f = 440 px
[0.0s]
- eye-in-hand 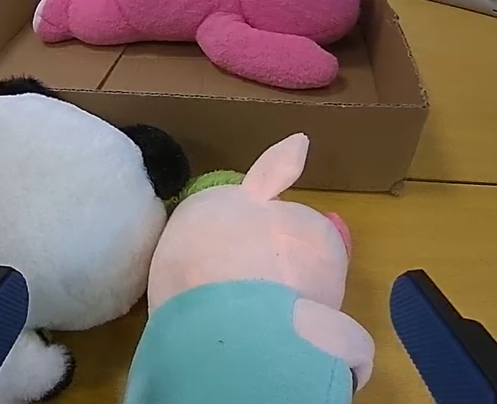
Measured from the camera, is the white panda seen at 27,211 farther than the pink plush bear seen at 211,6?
No.
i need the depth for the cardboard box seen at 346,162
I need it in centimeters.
29.5 cm.
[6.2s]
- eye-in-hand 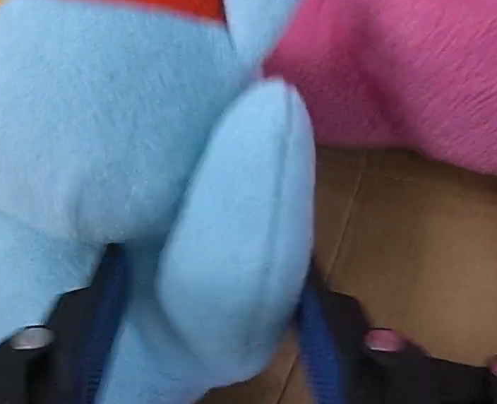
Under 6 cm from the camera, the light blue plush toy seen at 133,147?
No.
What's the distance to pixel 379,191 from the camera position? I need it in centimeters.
19.5 cm.
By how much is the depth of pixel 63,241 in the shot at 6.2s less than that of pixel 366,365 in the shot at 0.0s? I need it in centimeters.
5.2 cm.
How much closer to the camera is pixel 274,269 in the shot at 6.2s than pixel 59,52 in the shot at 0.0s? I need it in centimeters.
34.6 cm.
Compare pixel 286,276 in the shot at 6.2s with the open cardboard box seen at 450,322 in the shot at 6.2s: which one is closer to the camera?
Pixel 286,276 in the shot at 6.2s.
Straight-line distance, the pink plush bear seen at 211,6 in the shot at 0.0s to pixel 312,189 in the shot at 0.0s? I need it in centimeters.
21.3 cm.
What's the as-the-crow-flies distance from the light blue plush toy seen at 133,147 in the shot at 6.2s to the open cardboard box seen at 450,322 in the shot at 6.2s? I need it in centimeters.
14.7 cm.
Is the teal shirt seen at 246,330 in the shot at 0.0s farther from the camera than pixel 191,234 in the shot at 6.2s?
Yes.
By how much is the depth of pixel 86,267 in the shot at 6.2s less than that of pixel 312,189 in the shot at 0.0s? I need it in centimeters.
20.8 cm.
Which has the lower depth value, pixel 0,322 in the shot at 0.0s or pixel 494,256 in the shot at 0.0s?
Pixel 0,322 in the shot at 0.0s.
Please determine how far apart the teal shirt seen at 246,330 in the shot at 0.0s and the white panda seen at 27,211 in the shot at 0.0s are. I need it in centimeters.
10.6 cm.
